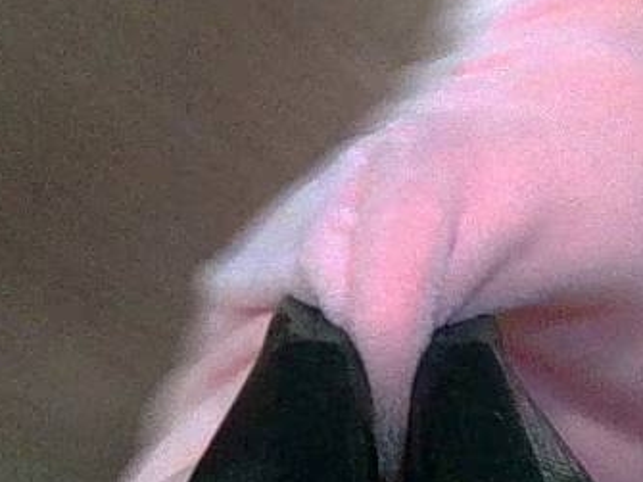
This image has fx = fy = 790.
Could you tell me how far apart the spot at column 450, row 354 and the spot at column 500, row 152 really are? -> 3.1 cm
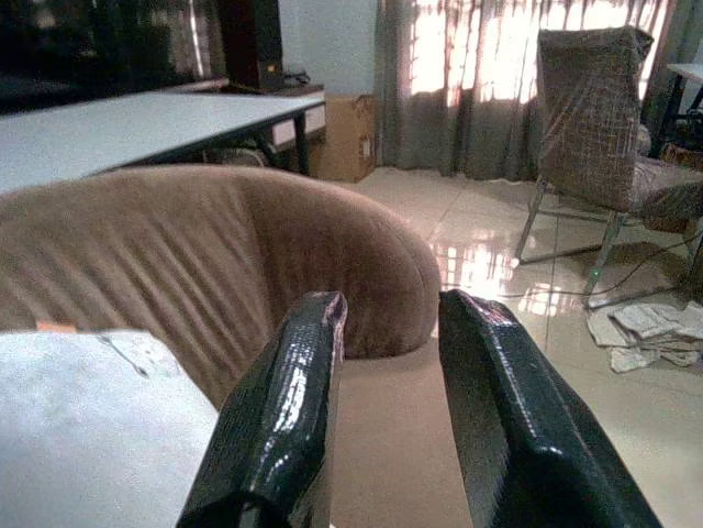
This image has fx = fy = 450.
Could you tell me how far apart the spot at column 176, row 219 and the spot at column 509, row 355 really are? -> 63.5 cm
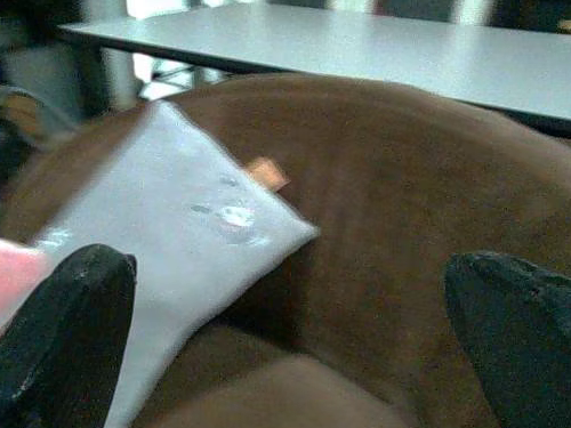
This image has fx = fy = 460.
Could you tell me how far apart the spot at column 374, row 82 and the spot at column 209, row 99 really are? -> 23.8 cm
